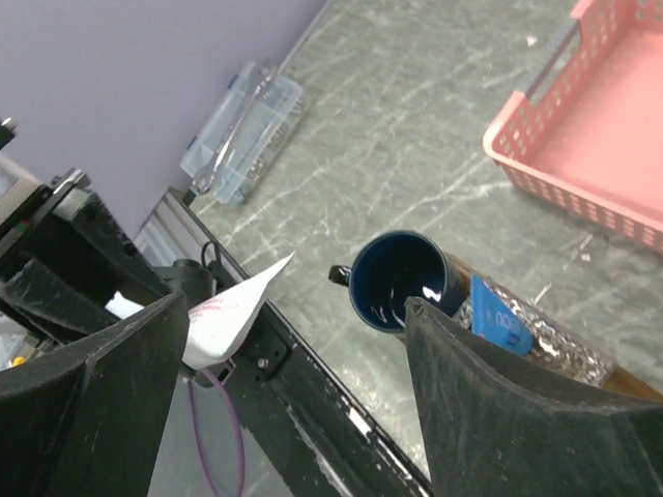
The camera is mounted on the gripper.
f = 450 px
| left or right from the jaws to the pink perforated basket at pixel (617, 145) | right |
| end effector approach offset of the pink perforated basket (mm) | 264 |
